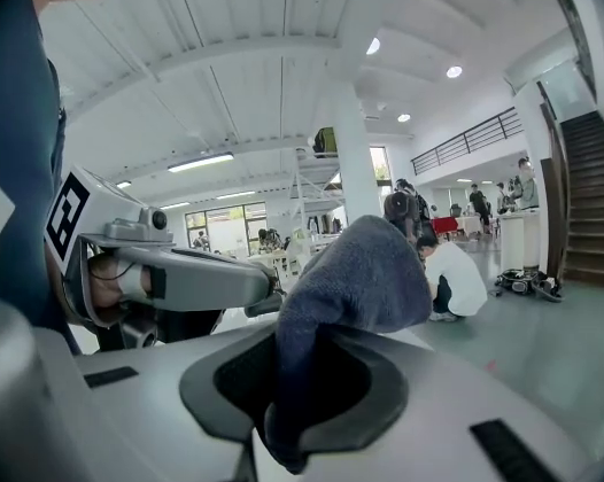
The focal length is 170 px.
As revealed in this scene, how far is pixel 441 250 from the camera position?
1117 millimetres

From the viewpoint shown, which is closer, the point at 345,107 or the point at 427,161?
the point at 345,107

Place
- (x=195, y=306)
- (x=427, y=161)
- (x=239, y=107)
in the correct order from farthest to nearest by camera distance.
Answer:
1. (x=427, y=161)
2. (x=239, y=107)
3. (x=195, y=306)

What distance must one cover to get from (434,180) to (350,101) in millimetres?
6305

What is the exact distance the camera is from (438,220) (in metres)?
3.49

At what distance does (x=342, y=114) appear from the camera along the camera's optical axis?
1423 mm

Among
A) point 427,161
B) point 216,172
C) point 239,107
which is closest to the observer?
point 239,107

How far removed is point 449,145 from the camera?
14.560 feet

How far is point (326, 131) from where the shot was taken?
158.6 centimetres

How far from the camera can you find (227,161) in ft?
11.04

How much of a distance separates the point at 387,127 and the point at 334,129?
19.287 ft

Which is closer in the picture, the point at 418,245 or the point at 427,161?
the point at 418,245

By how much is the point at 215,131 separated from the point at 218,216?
12.181 feet

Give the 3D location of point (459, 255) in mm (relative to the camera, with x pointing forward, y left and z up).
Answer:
(1021, -1172, -111)

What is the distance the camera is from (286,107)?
6.545 feet

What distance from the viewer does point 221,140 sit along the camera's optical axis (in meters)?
2.48

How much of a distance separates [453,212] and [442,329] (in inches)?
229.12

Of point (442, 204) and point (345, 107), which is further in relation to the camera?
point (442, 204)

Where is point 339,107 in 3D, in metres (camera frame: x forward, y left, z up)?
(1.419, -0.364, 1.308)

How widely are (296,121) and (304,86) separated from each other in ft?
2.31

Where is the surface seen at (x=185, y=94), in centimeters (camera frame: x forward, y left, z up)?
(135.4, 130.3, 162.6)

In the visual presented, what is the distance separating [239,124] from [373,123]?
539.1 centimetres

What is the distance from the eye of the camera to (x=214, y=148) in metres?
2.64
